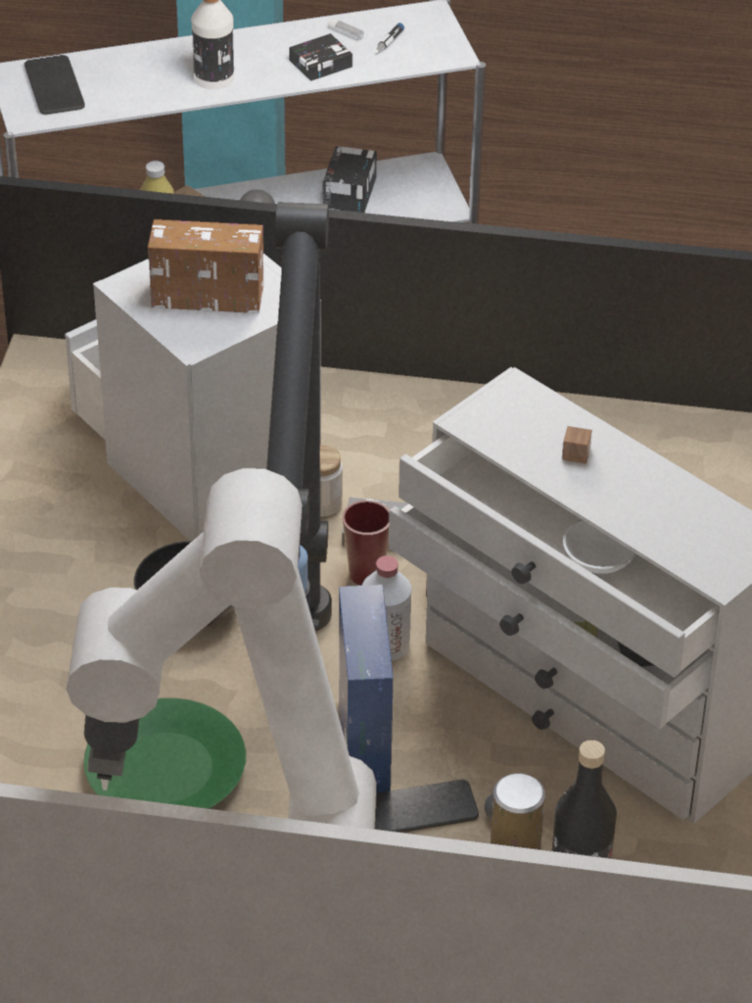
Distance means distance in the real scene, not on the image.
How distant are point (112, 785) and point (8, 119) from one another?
1.30 metres

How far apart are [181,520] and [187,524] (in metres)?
0.01

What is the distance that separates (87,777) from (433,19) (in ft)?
5.41

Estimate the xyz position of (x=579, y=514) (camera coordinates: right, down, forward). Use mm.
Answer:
(257, 17, 3408)

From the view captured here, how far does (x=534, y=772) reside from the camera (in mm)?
3632

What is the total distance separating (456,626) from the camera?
372.1cm

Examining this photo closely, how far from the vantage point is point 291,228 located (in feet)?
11.03

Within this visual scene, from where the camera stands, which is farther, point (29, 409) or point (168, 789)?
point (29, 409)

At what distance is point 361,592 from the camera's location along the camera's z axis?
3.56 meters

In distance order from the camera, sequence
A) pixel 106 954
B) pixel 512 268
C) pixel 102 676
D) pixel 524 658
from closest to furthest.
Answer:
pixel 102 676 → pixel 106 954 → pixel 524 658 → pixel 512 268

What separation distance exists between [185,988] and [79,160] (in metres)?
2.91

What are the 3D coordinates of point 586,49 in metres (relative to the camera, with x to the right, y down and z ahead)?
(0.489, -1.052, 6.284)

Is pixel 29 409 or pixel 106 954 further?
pixel 29 409

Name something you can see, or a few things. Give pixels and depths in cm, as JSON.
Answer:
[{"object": "plate", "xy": [179, 757], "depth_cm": 363.9}]

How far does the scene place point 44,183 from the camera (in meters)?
4.10

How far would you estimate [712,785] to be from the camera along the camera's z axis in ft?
11.65

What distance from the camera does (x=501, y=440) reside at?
11.508 feet

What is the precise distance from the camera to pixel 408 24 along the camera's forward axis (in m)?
4.61
